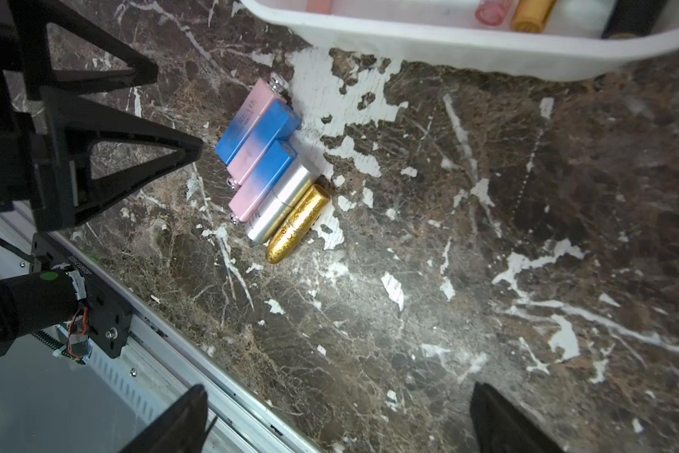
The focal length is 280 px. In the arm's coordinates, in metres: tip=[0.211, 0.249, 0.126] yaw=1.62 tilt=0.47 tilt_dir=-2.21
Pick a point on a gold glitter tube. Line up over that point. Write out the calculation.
Gold glitter tube: at (304, 215)
Spot straight below the gripper: (399, 263)
Error right in the image ≈ -0.071 m
Error up in the image ≈ 0.031 m
Image right, in the arm's axes = (cos(yaw), sin(yaw)) = (cos(1.62), sin(1.62)) = (-0.049, 0.999)
Image up, in the arm's axes = (-sin(yaw), cos(yaw)) = (-0.999, -0.049)
Move = error right × image right + error up × image up = -0.071 × (-0.049, 0.999) + 0.031 × (-0.999, -0.049) = (-0.027, -0.072) m
Goal = tip + move = (0.211, 0.249) + (-0.027, -0.072) = (0.184, 0.177) m
Distance to move = √((-0.027)² + (-0.072)²) = 0.077 m
Lined up before moving (within 0.02 m)? 0.077 ≥ 0.02, so no
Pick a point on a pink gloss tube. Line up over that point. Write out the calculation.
Pink gloss tube: at (493, 9)
Spot straight below the gripper: (399, 263)
Error right in the image ≈ 0.048 m
Error up in the image ≈ 0.149 m
Image right, in the arm's axes = (cos(yaw), sin(yaw)) = (cos(1.62), sin(1.62)) = (-0.049, 0.999)
Image up, in the arm's axes = (-sin(yaw), cos(yaw)) = (-0.999, -0.049)
Move = error right × image right + error up × image up = 0.048 × (-0.049, 0.999) + 0.149 × (-0.999, -0.049) = (-0.151, 0.041) m
Goal = tip + move = (0.211, 0.249) + (-0.151, 0.041) = (0.060, 0.290) m
Distance to move = √((-0.151)² + 0.041²) = 0.156 m
Lined up before moving (within 0.02 m)? 0.156 ≥ 0.02, so no
